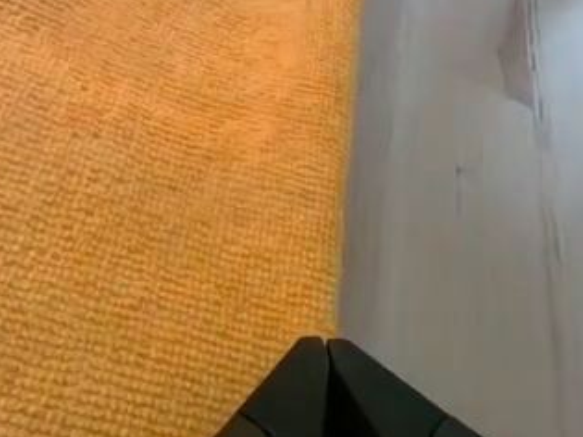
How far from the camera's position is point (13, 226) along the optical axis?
0.11 m

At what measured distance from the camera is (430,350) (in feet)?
0.43

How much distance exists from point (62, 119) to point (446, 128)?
0.11 meters

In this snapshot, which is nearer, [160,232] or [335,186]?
[160,232]

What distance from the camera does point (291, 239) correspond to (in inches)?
5.14

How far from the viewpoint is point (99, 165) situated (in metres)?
0.12

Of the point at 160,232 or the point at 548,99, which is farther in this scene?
the point at 548,99

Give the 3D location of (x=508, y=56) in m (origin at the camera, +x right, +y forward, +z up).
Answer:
(0.077, 0.219, 0.057)

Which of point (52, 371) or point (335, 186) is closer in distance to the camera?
point (52, 371)

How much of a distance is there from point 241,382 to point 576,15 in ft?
0.76

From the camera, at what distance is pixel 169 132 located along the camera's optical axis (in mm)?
134

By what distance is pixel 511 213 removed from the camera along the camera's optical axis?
17.0cm

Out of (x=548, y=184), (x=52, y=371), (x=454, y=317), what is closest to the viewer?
(x=52, y=371)

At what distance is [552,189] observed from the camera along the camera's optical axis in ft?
0.61

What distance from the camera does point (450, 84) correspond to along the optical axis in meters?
0.19

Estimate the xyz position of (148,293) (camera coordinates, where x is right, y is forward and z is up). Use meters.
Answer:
(-0.027, 0.111, -0.014)

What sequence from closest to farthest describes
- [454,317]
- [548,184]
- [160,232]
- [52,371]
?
[52,371] → [160,232] → [454,317] → [548,184]

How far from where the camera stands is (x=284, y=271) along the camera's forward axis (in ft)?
0.41

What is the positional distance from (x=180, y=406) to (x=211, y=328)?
0.02m

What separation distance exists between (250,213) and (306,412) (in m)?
0.06

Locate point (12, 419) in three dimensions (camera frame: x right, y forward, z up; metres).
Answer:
(-0.043, 0.090, -0.031)

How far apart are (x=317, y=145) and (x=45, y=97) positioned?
0.06 meters

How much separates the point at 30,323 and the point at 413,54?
0.472 ft
